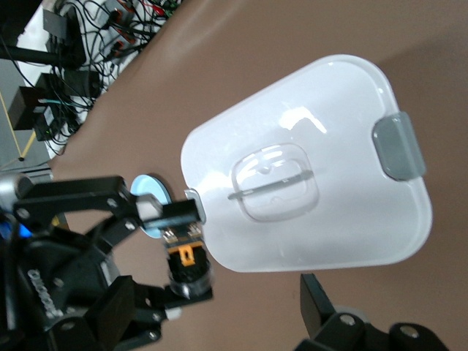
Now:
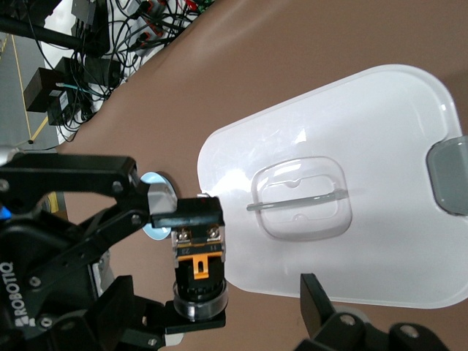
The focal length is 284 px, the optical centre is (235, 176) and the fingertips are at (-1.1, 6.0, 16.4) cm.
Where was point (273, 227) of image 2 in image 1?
[254, 211]
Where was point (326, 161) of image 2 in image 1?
[291, 147]
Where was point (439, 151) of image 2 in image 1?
[381, 127]
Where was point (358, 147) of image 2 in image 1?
[316, 131]
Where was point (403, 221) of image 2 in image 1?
[360, 192]
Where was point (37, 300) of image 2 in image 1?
[61, 296]
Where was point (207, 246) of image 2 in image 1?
[190, 239]
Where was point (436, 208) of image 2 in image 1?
[384, 176]
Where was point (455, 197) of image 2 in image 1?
[398, 165]
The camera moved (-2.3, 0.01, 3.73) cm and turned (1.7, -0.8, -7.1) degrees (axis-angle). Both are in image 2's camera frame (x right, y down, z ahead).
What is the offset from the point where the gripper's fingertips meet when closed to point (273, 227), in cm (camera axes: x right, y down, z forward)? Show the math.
In image 1: (254, 211)
Lens distortion: small
With the camera's turn undone = (254, 211) rotated by (-1.7, 0.8, 7.1) degrees = (253, 222)
Parallax in x = 253 − 273 = -20 px
Pixels from centre = 253 − 235 = 18 px
Depth = (focal length × move right − pixels from centre × move ahead) ÷ parallax = (284 × (-2.3) − 18 × 3.73) ÷ (-20) = (-653.2 − 67.14) ÷ (-20) = -720.34 ÷ (-20) = 36.0 cm
Right of the camera = (x − centre x) × depth ÷ focal length = (273 − 235) × 36.0 ÷ 284 = 4.8 cm
Down from the camera = (y − centre y) × depth ÷ focal length = (227 − 176) × 36.0 ÷ 284 = 6.5 cm
From the fingertips = (right, down, depth) − fingertips = (4.8, 6.5, 36.0) − (-1.1, 6.0, 16.4) = (5.9, 0.5, 19.6) cm
Is that point where the fingertips would close? no
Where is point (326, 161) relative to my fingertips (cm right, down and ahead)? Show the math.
In image 1: (291, 147)
Lens distortion: small
With the camera's turn undone = (291, 147) rotated by (-1.7, 0.8, 7.1) degrees = (298, 163)
Parallax in x = 298 − 326 = -28 px
Pixels from centre = 298 − 235 = 63 px
Depth = (focal length × move right − pixels from centre × move ahead) ÷ parallax = (284 × (-2.3) − 63 × 3.73) ÷ (-28) = (-653.2 − 234.99) ÷ (-28) = -888.19 ÷ (-28) = 31.7 cm
Right of the camera = (x − centre x) × depth ÷ focal length = (326 − 235) × 31.7 ÷ 284 = 10.2 cm
Down from the camera = (y − centre y) × depth ÷ focal length = (161 − 176) × 31.7 ÷ 284 = -1.7 cm
From the fingertips = (right, down, depth) − fingertips = (10.2, -1.7, 31.7) − (-1.1, 6.0, 16.4) = (11.3, -7.7, 15.3) cm
Is that point where the fingertips would close? no
